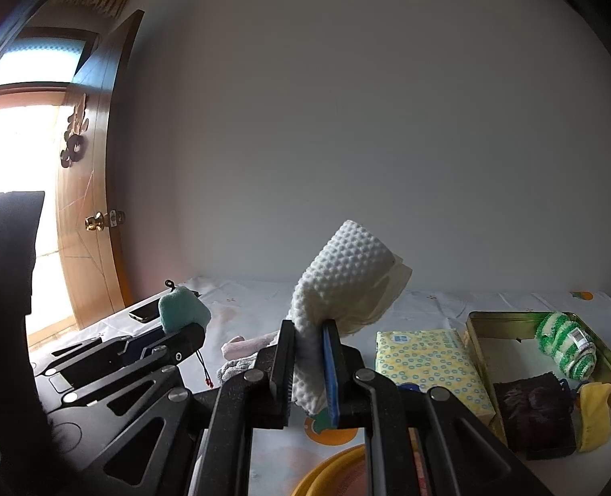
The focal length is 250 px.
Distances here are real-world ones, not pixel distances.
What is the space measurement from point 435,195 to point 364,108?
0.229 metres

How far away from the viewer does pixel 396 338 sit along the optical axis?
22.1cm

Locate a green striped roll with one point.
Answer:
(566,346)

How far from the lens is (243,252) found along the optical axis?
23.93 inches

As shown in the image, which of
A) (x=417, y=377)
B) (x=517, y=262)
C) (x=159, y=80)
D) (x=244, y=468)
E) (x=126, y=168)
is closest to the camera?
(x=244, y=468)

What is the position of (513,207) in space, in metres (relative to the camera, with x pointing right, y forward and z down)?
(0.428, 0.367, -0.092)

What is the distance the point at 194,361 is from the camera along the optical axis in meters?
0.274

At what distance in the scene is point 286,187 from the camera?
53.4 centimetres

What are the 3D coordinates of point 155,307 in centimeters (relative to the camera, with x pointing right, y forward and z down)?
(-31.3, 43.2, 12.0)

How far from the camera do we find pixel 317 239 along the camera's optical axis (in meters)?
0.533

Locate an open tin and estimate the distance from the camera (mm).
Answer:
[500,320], 236 mm

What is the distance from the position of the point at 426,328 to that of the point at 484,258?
0.232 metres

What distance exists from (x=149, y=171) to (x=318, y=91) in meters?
0.600

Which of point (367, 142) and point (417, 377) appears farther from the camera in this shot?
point (367, 142)

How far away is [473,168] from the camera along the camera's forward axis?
0.388 m

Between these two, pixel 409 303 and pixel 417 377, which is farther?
pixel 409 303

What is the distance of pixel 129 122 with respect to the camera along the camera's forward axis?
68.5cm

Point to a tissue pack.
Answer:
[427, 360]

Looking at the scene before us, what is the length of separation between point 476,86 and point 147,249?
3.494 feet

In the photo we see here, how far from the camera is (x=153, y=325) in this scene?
0.364 metres
